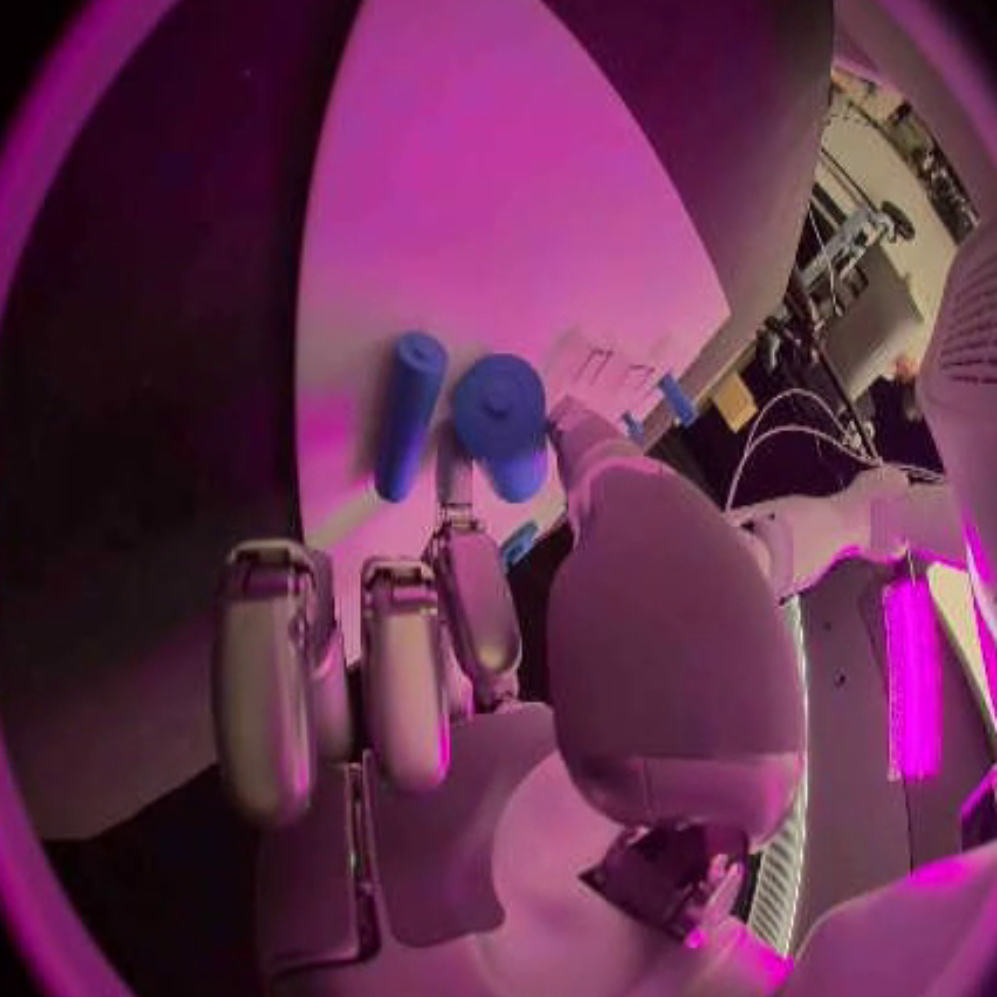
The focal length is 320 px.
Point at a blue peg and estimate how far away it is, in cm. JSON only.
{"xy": [408, 408], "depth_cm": 8.2}
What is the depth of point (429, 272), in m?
0.07
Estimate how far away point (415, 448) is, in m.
0.09
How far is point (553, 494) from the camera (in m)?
0.34
